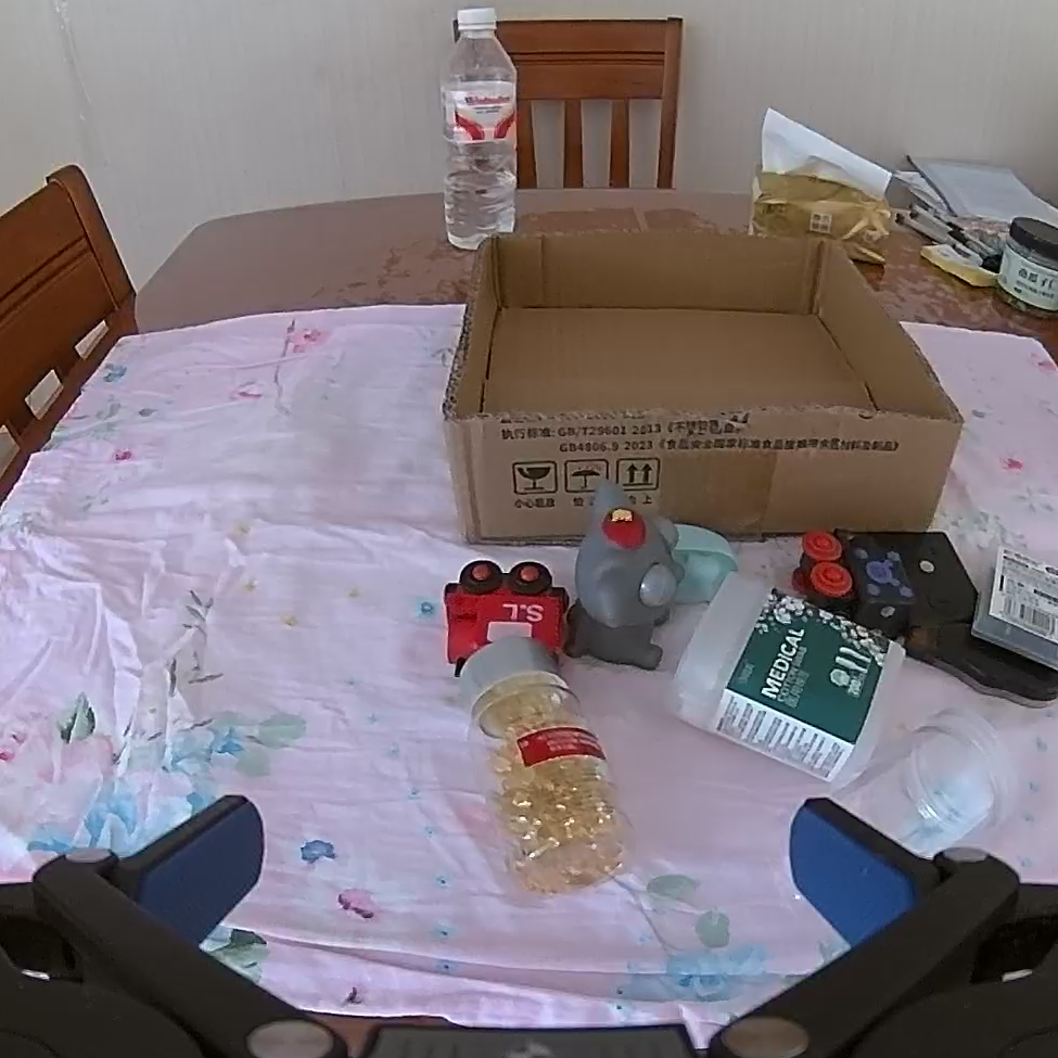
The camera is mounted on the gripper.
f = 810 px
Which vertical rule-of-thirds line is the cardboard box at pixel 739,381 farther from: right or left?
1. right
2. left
2
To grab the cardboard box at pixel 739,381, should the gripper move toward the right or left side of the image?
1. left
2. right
2
